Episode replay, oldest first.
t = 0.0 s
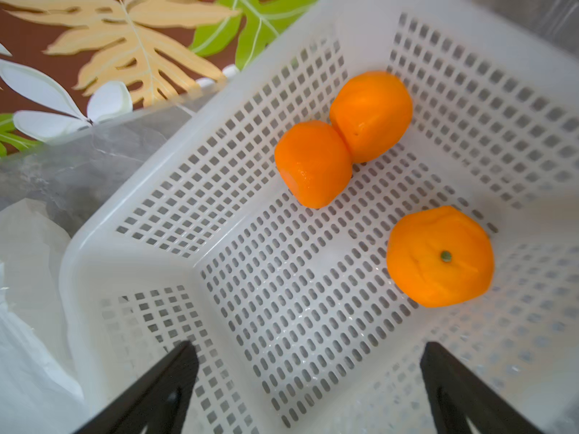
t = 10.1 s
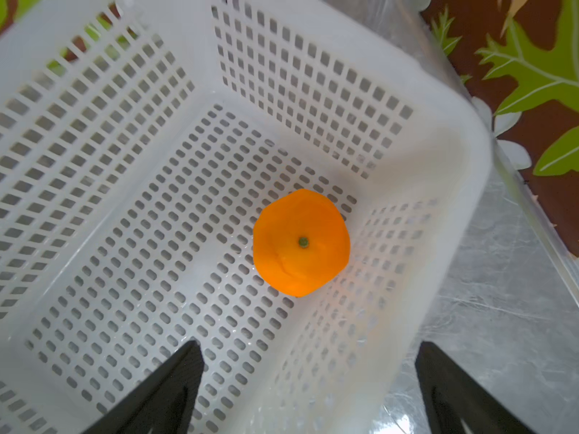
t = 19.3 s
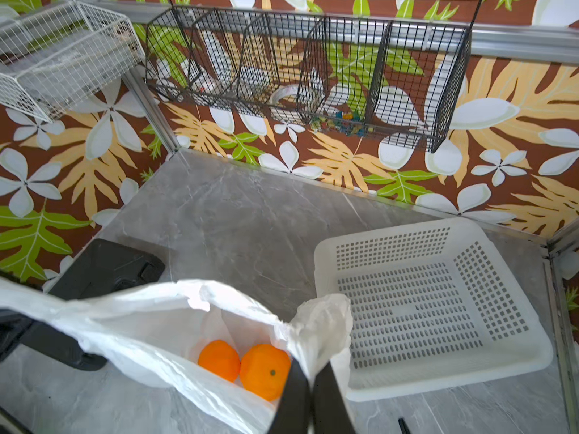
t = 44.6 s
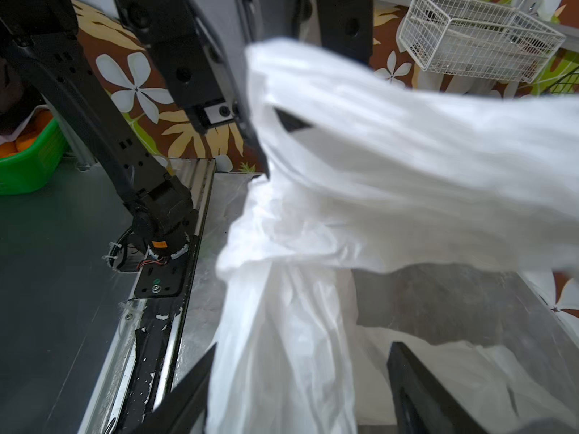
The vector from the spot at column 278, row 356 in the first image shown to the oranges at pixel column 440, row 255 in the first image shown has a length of 0.17 m.
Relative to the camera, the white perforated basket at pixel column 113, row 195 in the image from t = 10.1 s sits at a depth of 0.22 m.
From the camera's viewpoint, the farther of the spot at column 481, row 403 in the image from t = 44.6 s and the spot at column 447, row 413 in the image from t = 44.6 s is the spot at column 481, row 403 in the image from t = 44.6 s.
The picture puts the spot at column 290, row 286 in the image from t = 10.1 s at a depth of 0.17 m.
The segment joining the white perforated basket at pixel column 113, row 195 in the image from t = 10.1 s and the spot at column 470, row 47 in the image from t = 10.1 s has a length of 0.41 m.
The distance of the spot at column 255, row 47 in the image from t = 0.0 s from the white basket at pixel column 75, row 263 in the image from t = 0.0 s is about 0.31 m.
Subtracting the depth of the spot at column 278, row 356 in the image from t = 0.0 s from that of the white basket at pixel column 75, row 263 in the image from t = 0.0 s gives -0.03 m.
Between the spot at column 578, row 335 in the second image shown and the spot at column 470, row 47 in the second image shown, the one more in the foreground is the spot at column 578, row 335 in the second image shown.
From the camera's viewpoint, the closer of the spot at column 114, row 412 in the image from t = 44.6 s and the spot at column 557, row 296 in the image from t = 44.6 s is the spot at column 114, row 412 in the image from t = 44.6 s.
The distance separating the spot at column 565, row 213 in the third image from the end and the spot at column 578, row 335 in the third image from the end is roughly 0.12 m.
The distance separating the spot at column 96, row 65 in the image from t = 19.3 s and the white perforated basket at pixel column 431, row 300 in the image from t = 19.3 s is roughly 0.85 m.
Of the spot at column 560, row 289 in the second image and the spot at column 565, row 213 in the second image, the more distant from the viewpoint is the spot at column 565, row 213 in the second image.
